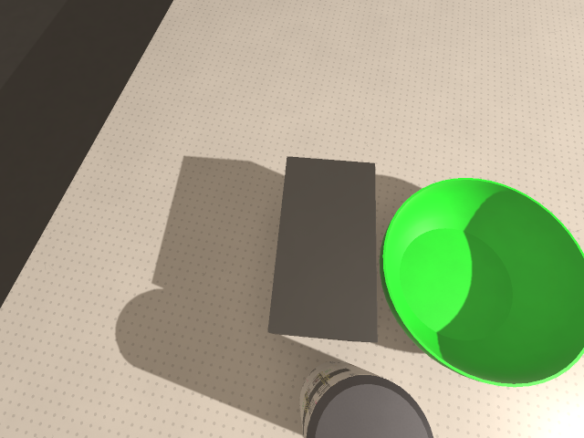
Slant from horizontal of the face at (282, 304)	0°
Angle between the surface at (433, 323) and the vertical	89°
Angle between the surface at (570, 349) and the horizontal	85°
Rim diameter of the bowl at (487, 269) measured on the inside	17 centimetres
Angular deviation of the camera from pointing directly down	21°
